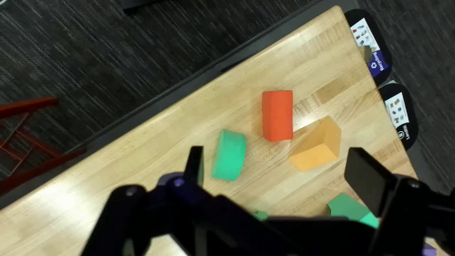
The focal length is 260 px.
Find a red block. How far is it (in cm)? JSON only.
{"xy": [277, 99], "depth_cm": 38.4}
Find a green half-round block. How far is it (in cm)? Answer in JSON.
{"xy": [231, 150], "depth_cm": 38.3}
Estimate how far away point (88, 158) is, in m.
0.387
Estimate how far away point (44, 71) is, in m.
1.209
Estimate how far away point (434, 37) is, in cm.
159.0
